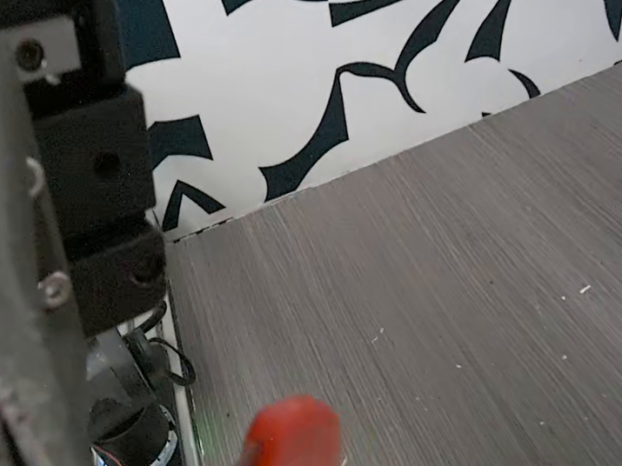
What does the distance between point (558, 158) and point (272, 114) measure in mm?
298

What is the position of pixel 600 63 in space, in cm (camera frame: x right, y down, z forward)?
(33.4, -18.7, 81.4)

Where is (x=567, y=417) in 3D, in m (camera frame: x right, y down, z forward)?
(0.173, 0.124, 0.445)

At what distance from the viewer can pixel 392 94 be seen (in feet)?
2.443

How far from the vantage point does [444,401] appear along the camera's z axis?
0.466 meters

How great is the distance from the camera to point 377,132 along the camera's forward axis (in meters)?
0.765

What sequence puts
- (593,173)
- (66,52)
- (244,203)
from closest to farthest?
(66,52) → (593,173) → (244,203)

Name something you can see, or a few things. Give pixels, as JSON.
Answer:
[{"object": "keyring", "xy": [288, 450]}]

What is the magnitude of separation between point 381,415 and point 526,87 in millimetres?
487

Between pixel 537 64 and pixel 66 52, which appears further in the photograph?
pixel 537 64

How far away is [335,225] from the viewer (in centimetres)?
63.3

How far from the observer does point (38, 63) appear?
0.365 feet

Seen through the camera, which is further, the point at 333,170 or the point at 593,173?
the point at 333,170

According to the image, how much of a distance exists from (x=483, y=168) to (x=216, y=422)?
1.212 ft

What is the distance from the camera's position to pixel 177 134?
674mm

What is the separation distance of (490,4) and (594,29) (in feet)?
0.469

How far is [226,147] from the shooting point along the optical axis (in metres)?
0.705

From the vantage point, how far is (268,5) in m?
0.633
